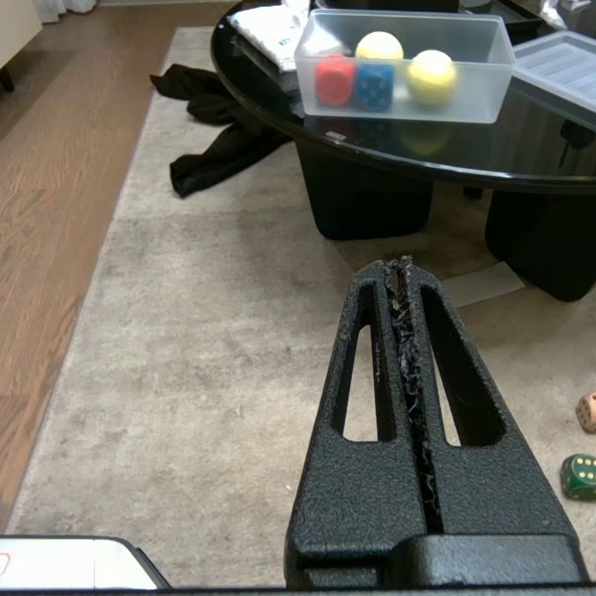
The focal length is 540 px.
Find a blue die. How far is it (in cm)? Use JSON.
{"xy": [375, 75], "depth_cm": 62.1}
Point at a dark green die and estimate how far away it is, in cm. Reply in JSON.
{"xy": [584, 477], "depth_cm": 71.7}
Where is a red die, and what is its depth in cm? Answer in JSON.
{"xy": [334, 71], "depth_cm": 62.3}
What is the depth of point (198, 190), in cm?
128.1
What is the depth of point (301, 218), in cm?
120.3
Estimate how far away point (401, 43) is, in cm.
74.5
